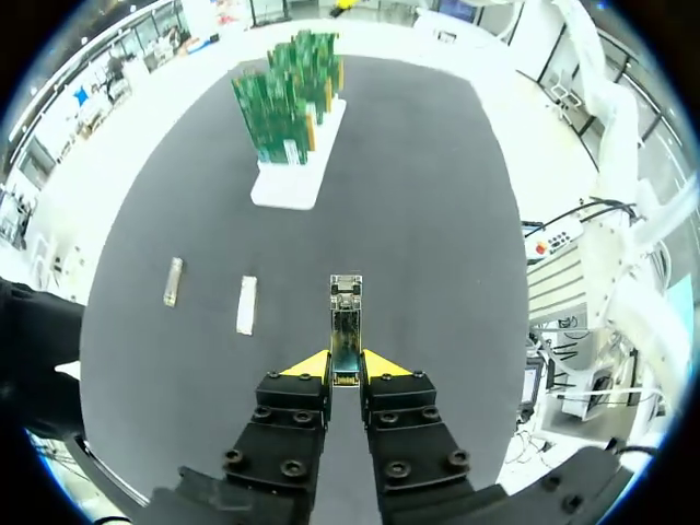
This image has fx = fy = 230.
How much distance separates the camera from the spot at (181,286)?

8.7 inches.

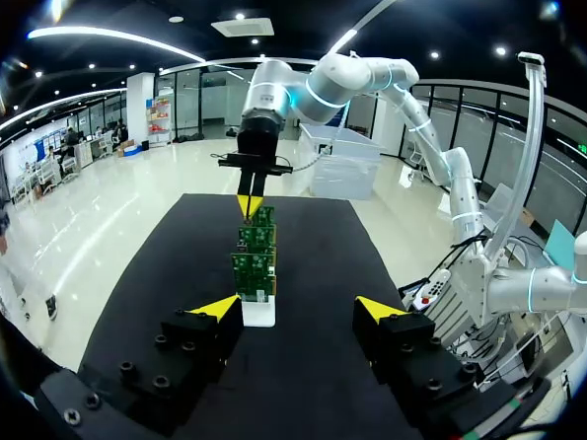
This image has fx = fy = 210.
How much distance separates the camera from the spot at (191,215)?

25.8 inches.

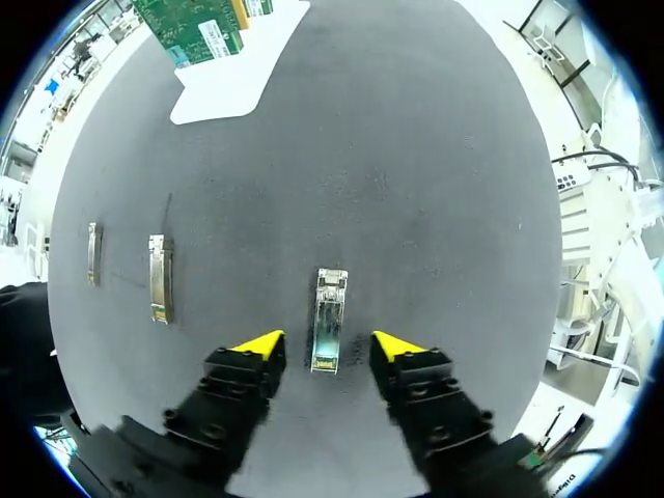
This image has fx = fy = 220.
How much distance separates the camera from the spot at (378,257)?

4.7 inches.

